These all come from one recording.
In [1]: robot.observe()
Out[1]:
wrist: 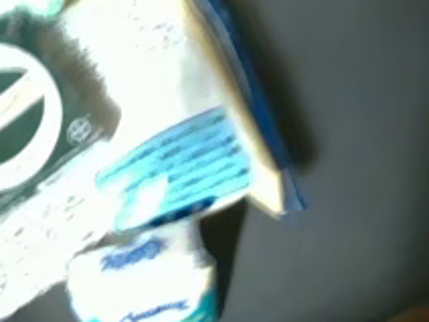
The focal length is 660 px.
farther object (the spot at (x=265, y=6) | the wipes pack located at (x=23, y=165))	The spot at (x=265, y=6).
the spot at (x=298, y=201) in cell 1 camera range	28.1 centimeters.
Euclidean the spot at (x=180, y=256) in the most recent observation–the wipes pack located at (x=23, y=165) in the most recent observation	6.8 centimeters.
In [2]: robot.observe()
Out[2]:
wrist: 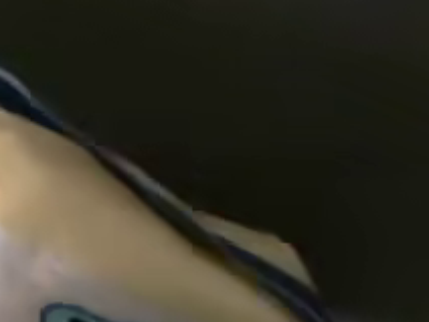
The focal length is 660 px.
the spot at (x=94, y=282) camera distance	7.3 centimeters.
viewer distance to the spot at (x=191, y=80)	9.8 centimeters.
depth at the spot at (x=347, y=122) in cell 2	9.6 centimeters.
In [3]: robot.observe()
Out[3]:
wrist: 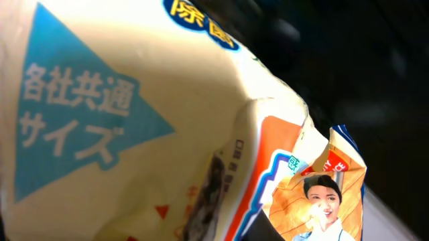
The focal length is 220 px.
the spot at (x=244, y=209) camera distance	6.4 centimeters.
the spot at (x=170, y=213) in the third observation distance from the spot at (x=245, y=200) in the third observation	2.2 centimeters.
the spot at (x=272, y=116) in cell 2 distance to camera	9.7 centimeters.
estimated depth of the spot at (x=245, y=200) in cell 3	6.4 centimeters.
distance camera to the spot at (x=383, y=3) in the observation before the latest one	9.3 centimeters.
